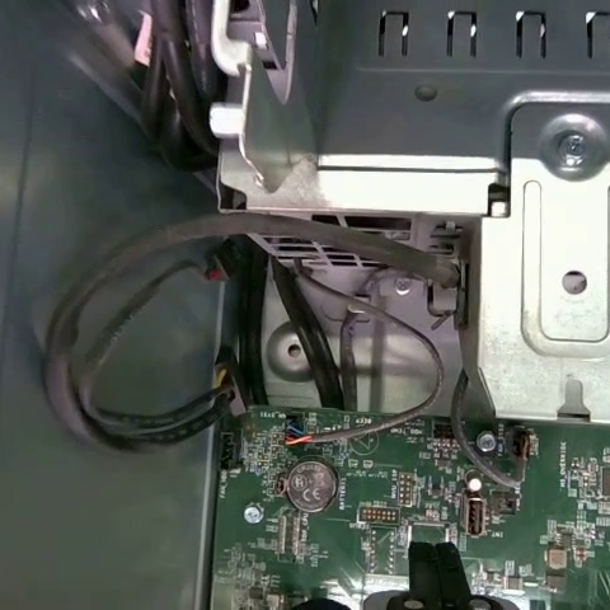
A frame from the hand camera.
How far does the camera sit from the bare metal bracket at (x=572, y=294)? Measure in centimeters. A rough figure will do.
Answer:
13 centimeters
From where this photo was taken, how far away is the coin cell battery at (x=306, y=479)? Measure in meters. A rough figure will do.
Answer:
0.20 meters
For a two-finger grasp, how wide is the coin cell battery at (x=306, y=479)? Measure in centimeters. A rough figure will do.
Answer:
2 centimeters
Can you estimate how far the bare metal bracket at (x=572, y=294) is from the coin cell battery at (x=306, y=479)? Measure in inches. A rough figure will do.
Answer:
5 inches
